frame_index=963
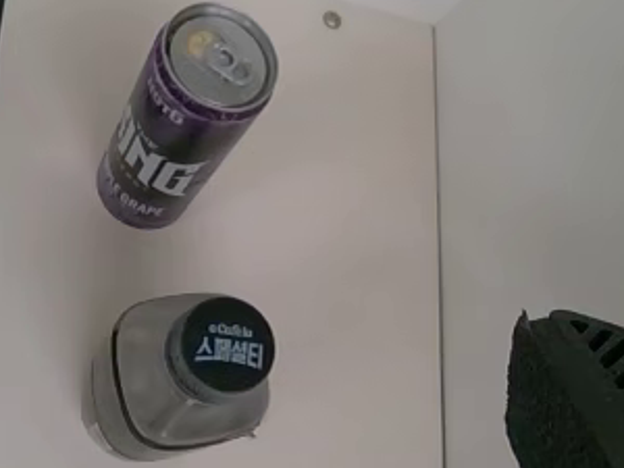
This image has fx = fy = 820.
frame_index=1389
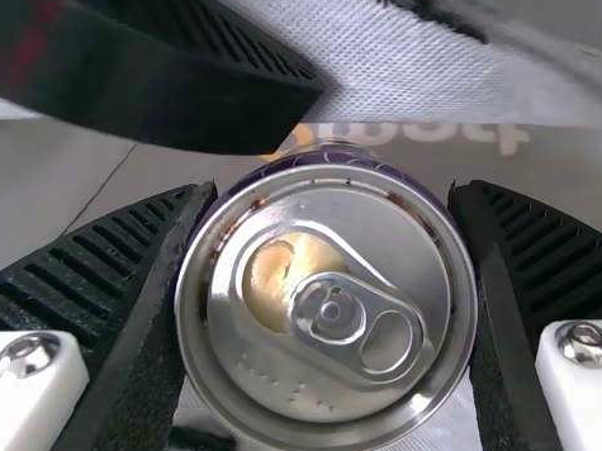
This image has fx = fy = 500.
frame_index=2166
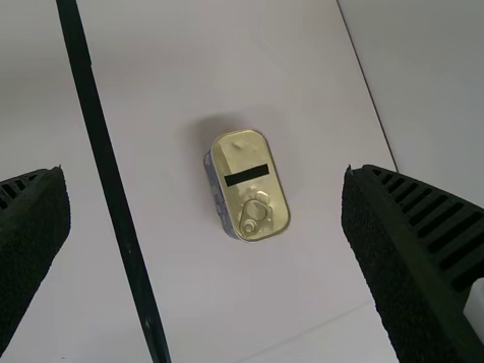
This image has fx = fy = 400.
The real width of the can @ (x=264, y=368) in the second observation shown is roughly 5.5 centimetres.
